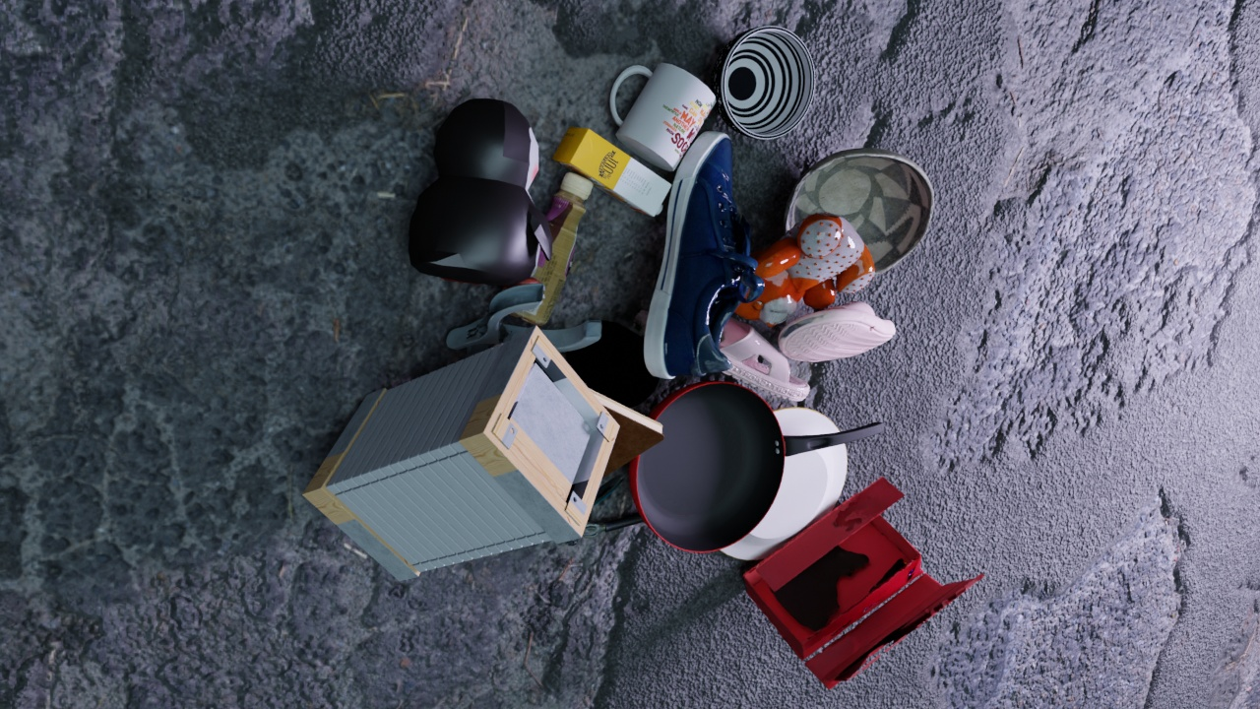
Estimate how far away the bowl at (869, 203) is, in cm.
109.6
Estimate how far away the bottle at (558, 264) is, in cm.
98.3
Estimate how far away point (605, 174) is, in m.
0.970
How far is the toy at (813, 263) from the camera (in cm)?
105.3
